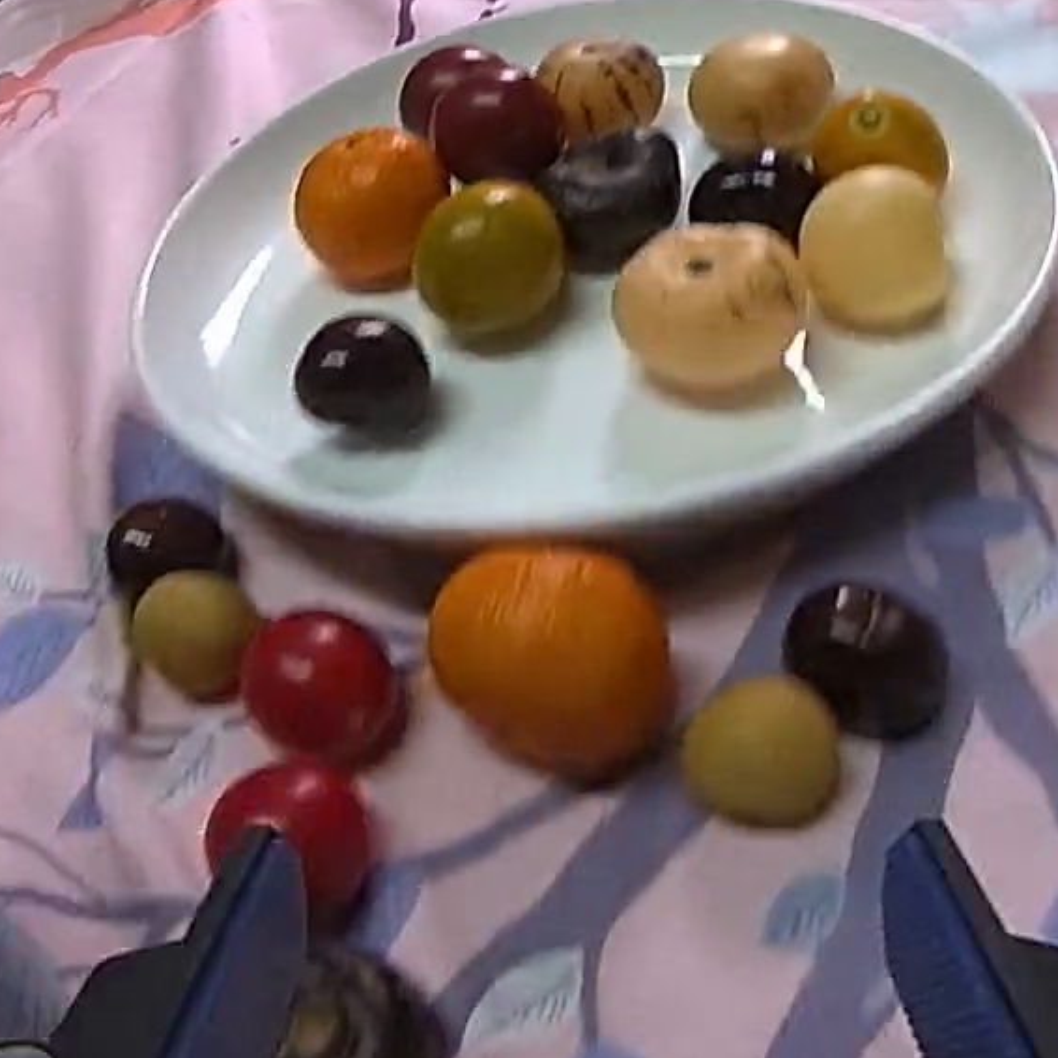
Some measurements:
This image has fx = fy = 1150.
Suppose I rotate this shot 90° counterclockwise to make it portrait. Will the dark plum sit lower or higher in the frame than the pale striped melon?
lower
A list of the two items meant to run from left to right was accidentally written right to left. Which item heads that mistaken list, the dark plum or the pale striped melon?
the pale striped melon
